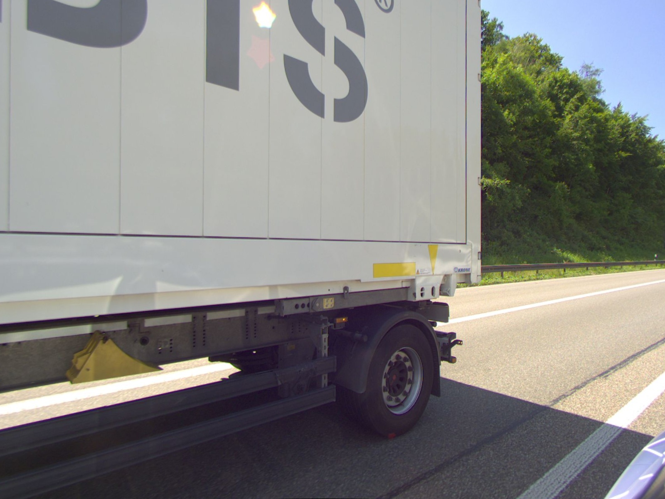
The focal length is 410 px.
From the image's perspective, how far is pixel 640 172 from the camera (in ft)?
222

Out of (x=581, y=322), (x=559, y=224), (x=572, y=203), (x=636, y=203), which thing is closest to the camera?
(x=581, y=322)

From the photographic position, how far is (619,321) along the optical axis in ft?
28.5

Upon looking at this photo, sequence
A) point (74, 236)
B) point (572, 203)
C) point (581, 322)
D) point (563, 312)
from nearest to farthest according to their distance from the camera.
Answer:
point (74, 236) → point (581, 322) → point (563, 312) → point (572, 203)

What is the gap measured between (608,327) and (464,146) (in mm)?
6257

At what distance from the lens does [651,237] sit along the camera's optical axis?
6414cm

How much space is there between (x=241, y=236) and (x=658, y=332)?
833cm

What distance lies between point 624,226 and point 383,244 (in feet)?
214

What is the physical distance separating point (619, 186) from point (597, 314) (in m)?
68.4

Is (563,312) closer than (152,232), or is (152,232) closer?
(152,232)

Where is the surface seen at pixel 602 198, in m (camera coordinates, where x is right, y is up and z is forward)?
(37.92, 6.96, 58.77)

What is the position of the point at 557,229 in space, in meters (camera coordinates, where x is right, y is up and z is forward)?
(22.96, 1.95, 42.45)

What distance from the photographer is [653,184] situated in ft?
224

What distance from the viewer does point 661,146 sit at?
73.6 metres

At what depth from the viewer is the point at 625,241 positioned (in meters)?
52.3

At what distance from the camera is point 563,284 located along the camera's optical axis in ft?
57.6

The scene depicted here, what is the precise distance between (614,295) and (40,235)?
51.6 feet

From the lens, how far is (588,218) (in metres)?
52.2

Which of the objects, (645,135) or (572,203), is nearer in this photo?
(572,203)

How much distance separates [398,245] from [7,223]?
7.95 feet

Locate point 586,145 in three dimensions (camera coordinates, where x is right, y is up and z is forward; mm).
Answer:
(29327, 11619, 48183)

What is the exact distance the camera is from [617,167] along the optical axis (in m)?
57.4

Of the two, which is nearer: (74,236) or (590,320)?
(74,236)
